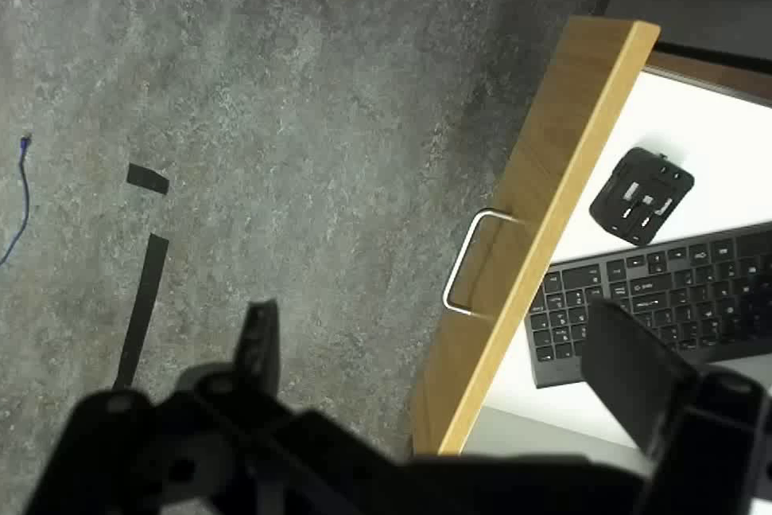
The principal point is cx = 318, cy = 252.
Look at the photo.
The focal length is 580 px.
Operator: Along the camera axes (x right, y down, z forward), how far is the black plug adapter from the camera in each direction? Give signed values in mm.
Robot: (285, -48, 510)
